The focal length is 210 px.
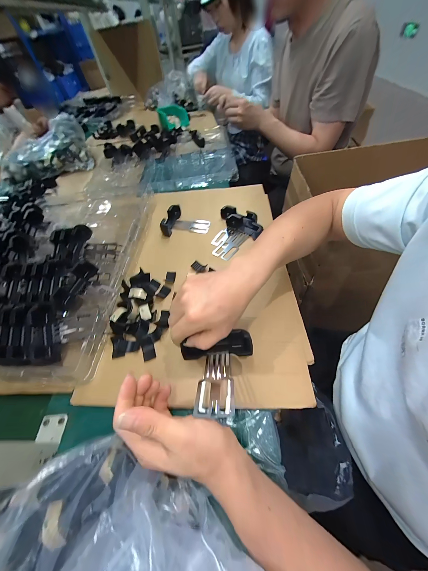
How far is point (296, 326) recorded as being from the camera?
36.8 centimetres

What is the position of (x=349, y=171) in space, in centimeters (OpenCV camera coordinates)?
(46.2, -38.7, 71.2)

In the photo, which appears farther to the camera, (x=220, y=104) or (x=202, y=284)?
(x=220, y=104)

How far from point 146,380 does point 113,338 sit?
0.142m

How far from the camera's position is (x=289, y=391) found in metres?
0.304

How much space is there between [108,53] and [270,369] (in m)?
1.825

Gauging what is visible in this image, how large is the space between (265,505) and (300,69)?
1067 mm

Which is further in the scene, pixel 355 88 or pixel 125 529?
pixel 355 88

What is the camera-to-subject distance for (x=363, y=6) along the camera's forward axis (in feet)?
1.798

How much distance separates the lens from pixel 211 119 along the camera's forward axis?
1103 millimetres

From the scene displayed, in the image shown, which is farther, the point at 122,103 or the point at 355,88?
the point at 122,103

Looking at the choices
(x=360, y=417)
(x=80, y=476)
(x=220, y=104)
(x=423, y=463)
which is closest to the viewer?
(x=80, y=476)

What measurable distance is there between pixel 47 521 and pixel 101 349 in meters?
0.195

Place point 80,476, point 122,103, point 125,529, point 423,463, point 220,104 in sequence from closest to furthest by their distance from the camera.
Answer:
point 125,529
point 80,476
point 423,463
point 220,104
point 122,103

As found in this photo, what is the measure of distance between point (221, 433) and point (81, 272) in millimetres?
370

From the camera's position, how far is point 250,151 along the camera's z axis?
4.147ft

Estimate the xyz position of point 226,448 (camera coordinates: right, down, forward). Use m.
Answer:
(0.012, 0.159, 0.204)

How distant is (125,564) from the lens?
0.531 feet

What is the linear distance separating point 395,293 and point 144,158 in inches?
36.92

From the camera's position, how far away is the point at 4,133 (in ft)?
3.391

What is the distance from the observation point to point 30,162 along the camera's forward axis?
30.02 inches

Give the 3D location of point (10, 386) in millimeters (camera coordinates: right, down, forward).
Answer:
(-331, 165, 340)

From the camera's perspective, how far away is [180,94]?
3.780 feet
